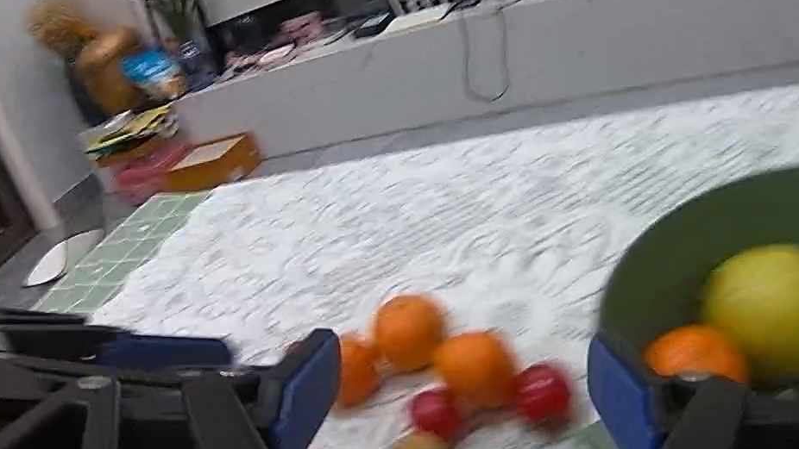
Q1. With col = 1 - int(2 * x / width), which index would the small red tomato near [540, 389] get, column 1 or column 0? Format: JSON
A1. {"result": "column 0"}

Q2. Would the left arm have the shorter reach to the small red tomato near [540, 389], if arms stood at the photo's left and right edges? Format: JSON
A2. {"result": "no"}

